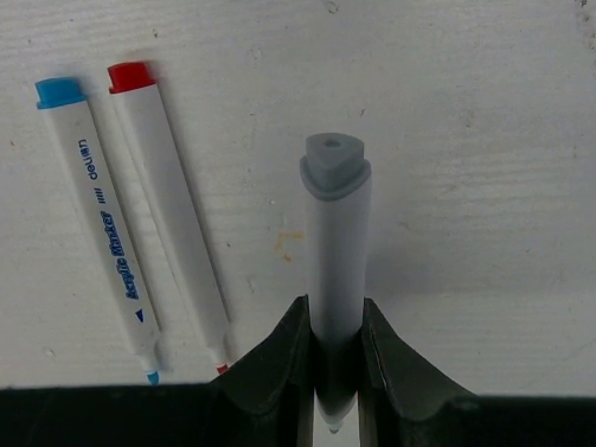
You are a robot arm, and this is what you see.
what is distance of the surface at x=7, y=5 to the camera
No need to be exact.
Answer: 14 centimeters
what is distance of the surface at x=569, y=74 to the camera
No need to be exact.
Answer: 12 centimeters
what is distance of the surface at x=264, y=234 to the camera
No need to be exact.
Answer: 15 centimeters
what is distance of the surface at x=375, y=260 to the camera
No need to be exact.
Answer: 15 centimeters
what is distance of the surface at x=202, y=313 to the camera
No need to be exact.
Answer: 16 centimeters
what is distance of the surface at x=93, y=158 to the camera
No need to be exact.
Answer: 14 centimeters
